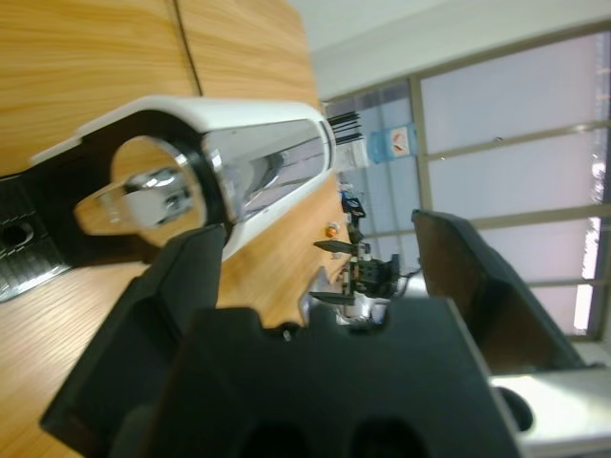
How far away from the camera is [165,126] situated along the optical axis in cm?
15.2

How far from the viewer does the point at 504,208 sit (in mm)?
2231

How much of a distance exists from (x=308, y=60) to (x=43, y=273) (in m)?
0.925

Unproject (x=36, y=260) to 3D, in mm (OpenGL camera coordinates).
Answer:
(-217, -10, -219)

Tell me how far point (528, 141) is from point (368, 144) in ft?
3.678

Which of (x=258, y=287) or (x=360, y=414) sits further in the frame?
(x=258, y=287)

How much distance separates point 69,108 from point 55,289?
0.173m

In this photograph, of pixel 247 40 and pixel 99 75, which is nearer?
pixel 99 75

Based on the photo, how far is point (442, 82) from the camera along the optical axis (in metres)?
2.024

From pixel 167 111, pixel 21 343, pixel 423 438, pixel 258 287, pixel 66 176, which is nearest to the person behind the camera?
pixel 423 438

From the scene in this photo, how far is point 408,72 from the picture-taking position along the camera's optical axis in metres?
1.970

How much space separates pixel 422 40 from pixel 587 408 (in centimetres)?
240.4

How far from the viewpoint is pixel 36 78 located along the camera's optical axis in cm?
24.3

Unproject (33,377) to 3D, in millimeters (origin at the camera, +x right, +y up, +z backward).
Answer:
(-230, -108, -227)

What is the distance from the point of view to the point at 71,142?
0.629 feet

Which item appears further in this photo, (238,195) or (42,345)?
(42,345)

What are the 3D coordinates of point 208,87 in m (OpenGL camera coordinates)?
(-0.165, 0.257, -0.454)

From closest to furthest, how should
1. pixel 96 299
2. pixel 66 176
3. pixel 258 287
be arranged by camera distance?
pixel 66 176 → pixel 96 299 → pixel 258 287

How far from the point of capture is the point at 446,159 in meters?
2.217

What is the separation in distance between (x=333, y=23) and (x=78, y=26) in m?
2.202

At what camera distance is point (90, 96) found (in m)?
0.288

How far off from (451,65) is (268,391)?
251.0 cm

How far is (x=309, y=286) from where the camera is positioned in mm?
750
